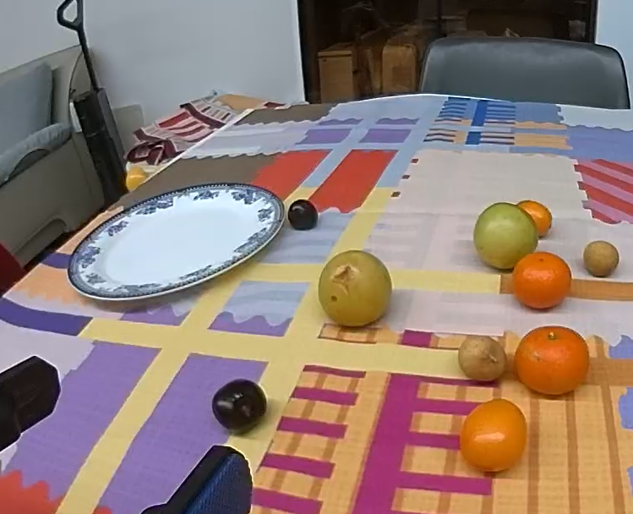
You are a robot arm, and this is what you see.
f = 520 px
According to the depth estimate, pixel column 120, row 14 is 77 inches from the camera.
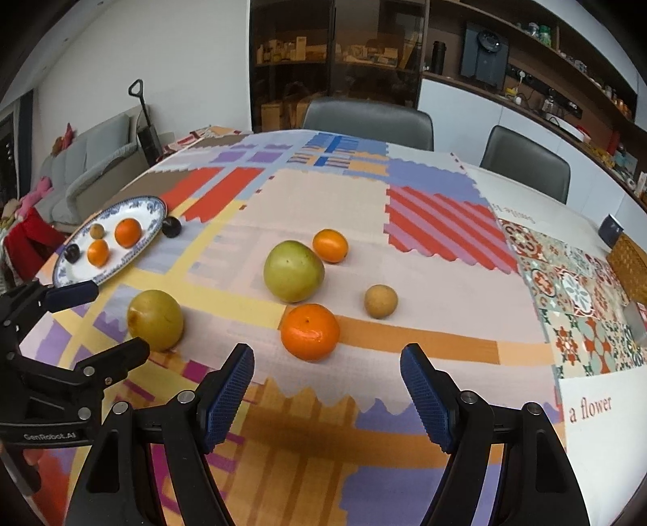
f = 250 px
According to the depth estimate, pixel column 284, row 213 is 12 inches from the camera.
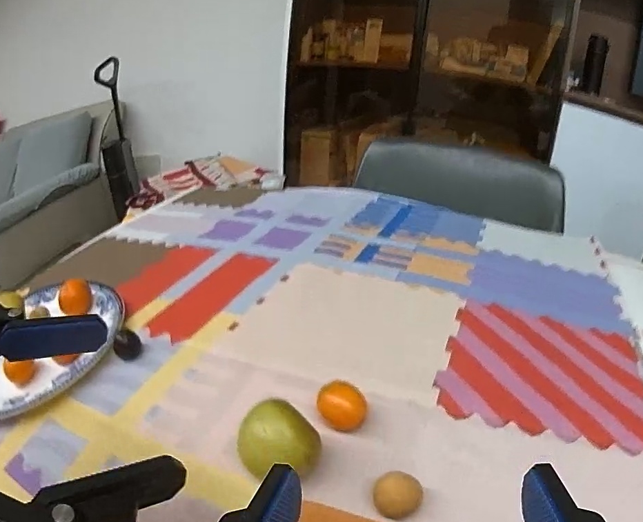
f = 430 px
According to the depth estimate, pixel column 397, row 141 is 29 inches from the camera.
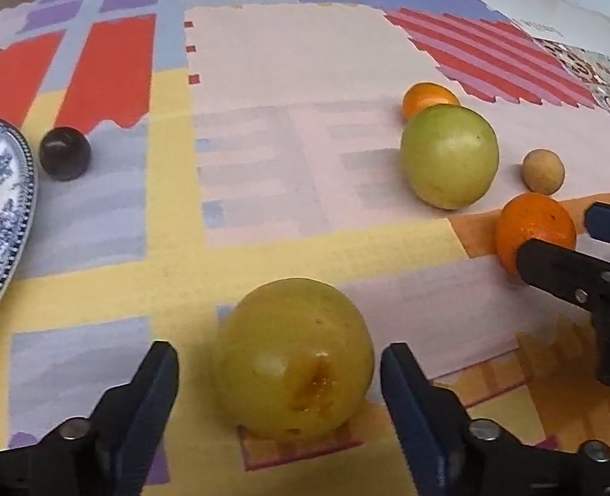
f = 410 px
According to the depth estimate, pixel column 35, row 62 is 10 inches from the camera.
